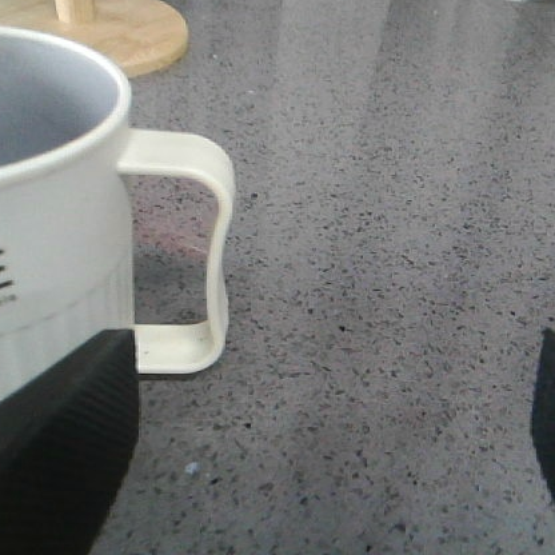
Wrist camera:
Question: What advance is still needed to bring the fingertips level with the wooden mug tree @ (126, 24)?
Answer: 0.324 m

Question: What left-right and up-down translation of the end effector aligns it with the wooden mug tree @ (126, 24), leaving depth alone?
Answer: left 0.135 m / up 0.040 m

